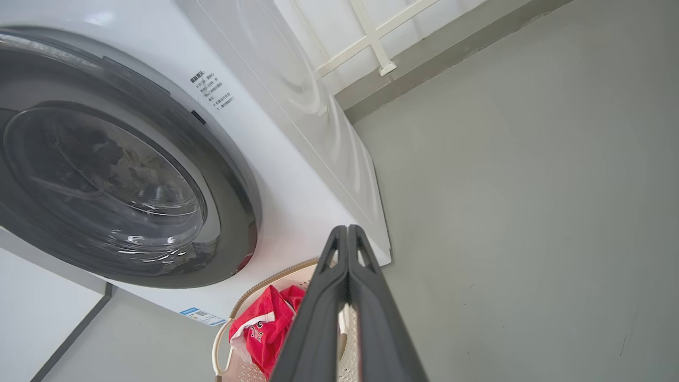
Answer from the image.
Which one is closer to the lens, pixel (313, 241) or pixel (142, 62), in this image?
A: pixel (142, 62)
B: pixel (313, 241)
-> A
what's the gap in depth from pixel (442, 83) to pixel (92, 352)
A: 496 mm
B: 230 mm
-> B
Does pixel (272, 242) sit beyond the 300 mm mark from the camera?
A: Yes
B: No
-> A
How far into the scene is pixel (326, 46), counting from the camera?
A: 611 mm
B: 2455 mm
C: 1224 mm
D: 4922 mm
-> C
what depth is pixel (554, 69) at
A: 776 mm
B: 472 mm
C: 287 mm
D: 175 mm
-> A
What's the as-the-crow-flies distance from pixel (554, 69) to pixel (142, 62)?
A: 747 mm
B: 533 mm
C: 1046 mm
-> C
